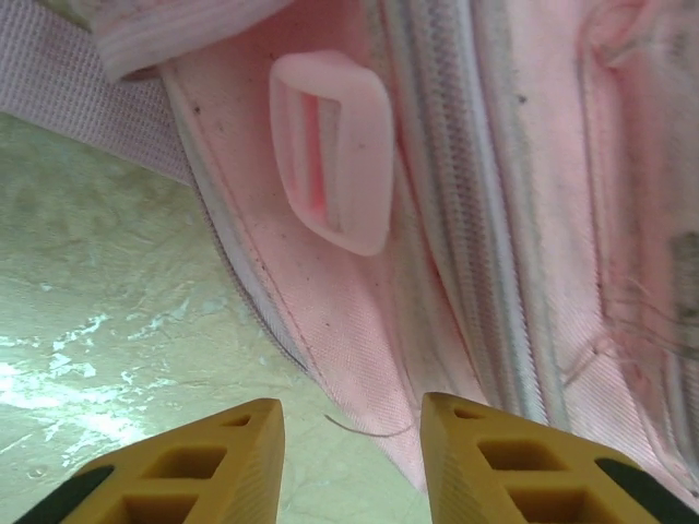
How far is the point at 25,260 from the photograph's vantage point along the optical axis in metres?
0.111

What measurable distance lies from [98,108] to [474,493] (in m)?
0.122

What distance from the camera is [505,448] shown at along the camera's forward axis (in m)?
0.072

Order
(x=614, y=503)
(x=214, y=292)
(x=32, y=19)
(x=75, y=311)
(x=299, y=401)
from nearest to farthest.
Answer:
(x=614, y=503)
(x=32, y=19)
(x=75, y=311)
(x=214, y=292)
(x=299, y=401)

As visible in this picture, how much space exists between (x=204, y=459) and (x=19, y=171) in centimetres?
8.6

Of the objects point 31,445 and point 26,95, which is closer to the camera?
point 26,95

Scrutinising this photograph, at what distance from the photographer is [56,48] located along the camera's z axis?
102 mm

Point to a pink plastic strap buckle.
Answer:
(333, 164)

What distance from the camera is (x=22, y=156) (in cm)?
10.4

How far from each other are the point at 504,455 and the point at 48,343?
0.122 metres

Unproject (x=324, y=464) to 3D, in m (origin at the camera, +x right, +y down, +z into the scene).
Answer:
(-0.010, 0.101, 0.209)

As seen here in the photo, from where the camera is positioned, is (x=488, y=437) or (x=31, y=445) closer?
(x=488, y=437)

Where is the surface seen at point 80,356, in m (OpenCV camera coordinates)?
(-0.079, 0.029, 0.126)

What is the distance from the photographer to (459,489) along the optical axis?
0.065 metres

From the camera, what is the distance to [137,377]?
0.138 metres

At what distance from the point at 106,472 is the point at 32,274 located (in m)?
0.074

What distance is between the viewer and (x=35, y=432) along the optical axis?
4.89 inches

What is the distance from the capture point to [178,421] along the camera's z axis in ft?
0.500
